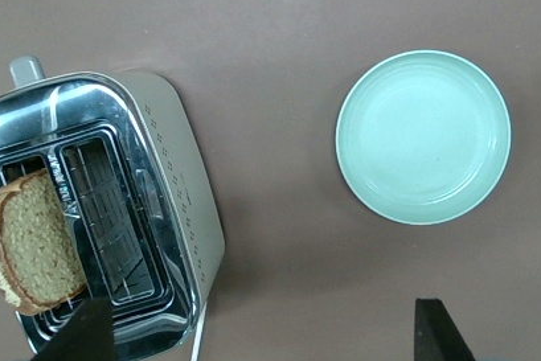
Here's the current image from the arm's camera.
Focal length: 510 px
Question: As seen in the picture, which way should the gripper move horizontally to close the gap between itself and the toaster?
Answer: left

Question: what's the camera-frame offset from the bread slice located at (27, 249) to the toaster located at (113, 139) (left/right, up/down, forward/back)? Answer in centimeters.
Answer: right: 6.0 centimeters, up: 8.4 centimeters, forward: 1.9 centimeters

